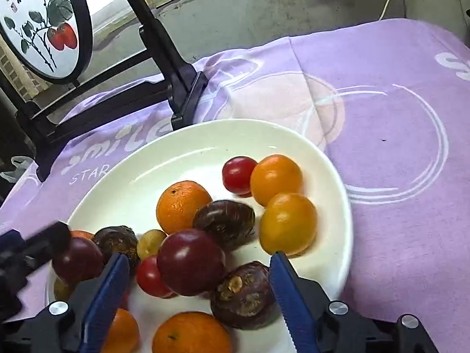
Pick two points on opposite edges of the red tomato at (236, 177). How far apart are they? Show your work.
Actual size ≈ 3.0 cm
Edge pixels: (232, 192), (242, 156)
Apparent size = √((242 - 232)² + (192 - 156)²) = 37 px
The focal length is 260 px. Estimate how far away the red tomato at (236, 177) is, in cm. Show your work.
Depth = focal length × actual size / apparent size = 260 × 3.0 / 37 = 21.1 cm
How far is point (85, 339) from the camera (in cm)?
6.6
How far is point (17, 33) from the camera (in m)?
0.340
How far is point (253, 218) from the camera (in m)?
0.180
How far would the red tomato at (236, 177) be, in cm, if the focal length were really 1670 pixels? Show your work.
Depth = focal length × actual size / apparent size = 1670 × 3.0 / 37 = 135.4 cm
